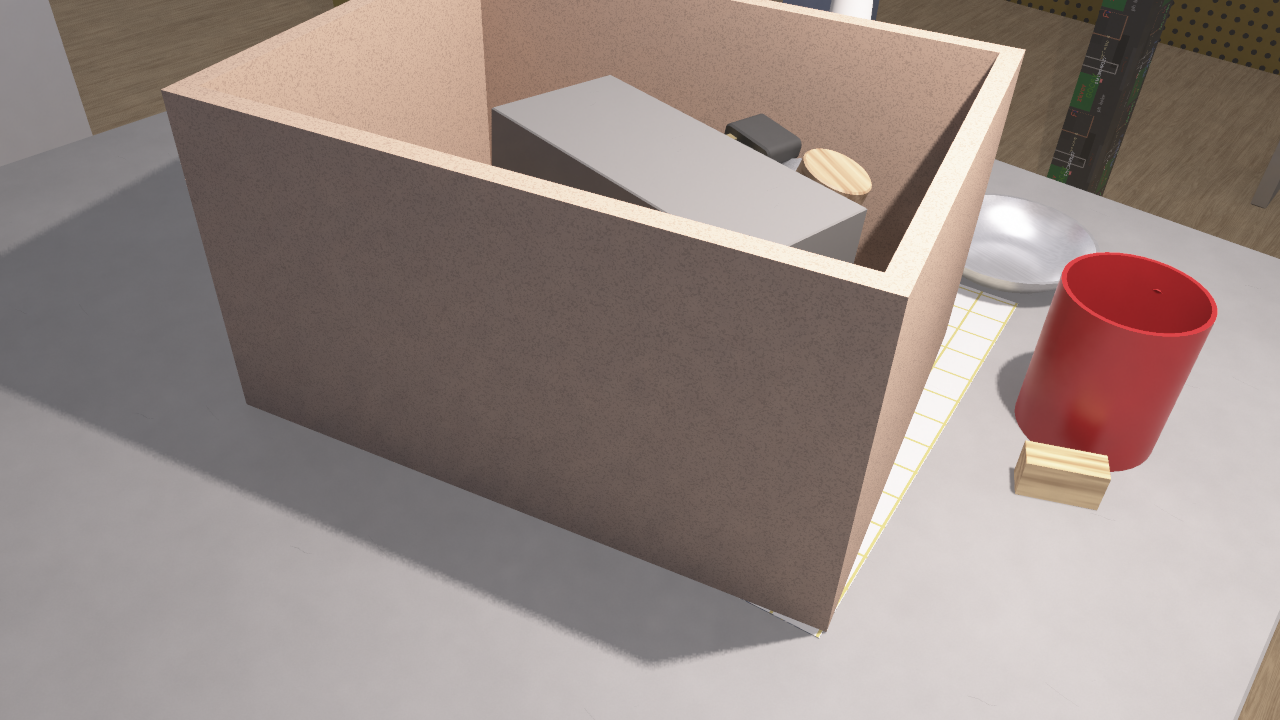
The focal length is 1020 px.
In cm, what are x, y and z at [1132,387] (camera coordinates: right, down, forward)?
(29.6, 1.7, 60.9)

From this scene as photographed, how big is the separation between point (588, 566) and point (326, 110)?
32.8cm

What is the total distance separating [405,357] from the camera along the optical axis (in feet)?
1.88

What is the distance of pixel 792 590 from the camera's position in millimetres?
539

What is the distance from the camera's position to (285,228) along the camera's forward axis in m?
0.55

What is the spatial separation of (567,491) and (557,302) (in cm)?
13.0

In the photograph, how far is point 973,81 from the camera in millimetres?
635

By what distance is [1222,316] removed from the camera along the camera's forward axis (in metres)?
0.80

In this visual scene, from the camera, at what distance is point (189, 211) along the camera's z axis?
861 millimetres

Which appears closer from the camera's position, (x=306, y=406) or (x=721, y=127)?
(x=306, y=406)

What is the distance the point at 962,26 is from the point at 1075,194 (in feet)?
8.68

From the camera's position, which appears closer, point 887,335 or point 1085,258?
point 887,335

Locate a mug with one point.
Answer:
(1110, 363)

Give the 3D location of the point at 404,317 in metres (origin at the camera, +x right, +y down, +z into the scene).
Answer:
(-0.128, -0.023, 0.553)

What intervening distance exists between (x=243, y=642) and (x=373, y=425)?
0.487 feet

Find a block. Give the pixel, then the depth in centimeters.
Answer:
[1061,475], 61.6 centimeters

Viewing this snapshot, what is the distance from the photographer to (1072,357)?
621mm

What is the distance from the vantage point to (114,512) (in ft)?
1.95

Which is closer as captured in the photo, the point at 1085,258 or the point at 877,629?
the point at 877,629
